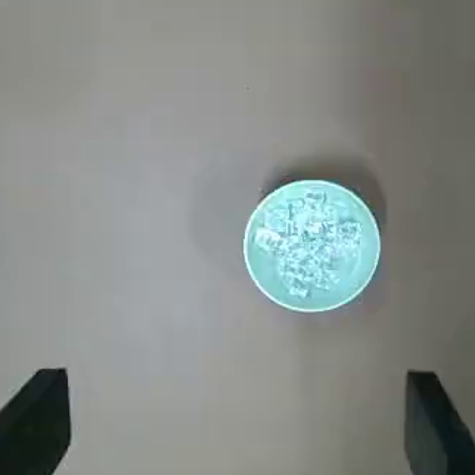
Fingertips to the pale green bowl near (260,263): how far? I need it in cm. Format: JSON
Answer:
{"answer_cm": 44.1}
